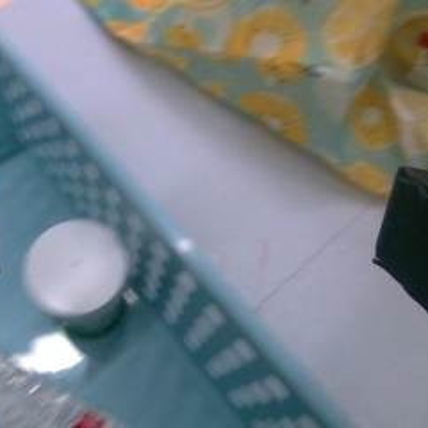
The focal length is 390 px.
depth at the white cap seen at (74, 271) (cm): 15.3
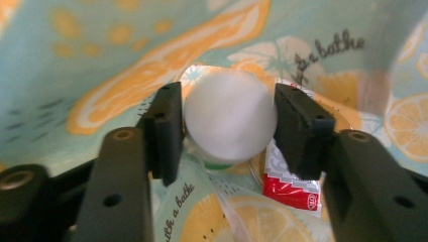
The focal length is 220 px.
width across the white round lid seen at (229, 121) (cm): 4.3
